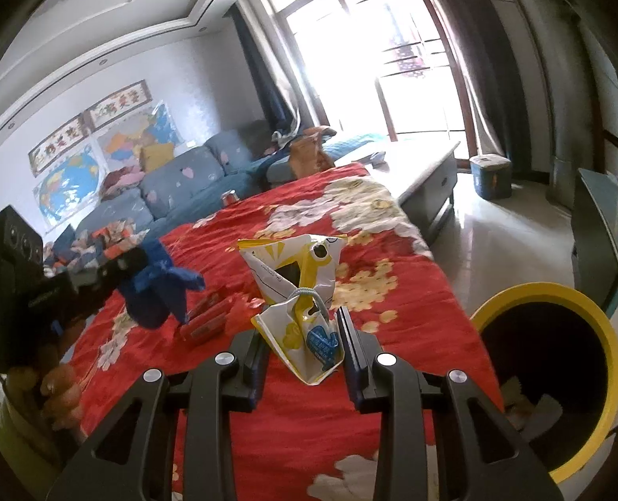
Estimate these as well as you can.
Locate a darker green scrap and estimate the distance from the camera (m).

No darker green scrap in this image.

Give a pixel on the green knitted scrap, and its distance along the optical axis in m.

Green knitted scrap not visible.

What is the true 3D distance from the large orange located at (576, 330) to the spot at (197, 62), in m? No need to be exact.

Large orange not visible.

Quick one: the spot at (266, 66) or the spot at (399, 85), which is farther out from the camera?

The spot at (266, 66).

